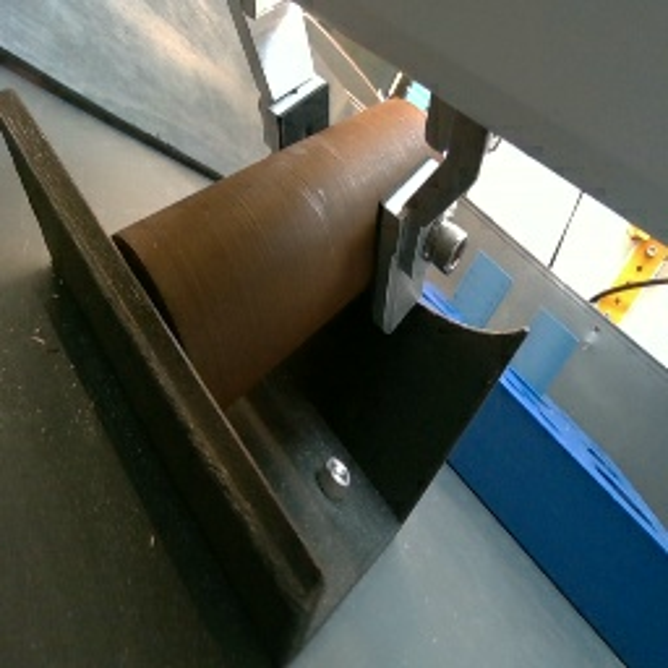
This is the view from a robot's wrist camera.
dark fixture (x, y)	(x=249, y=497)
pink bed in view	No.
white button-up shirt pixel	Not in view.
